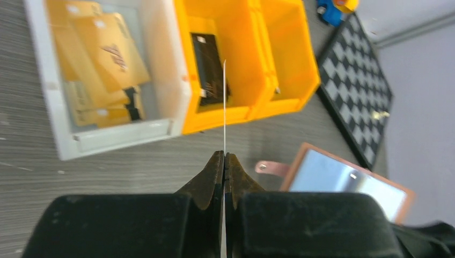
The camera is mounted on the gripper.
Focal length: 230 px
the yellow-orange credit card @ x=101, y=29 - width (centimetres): 5.3
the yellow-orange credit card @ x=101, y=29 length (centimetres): 8.4
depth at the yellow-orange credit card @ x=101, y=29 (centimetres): 25.6
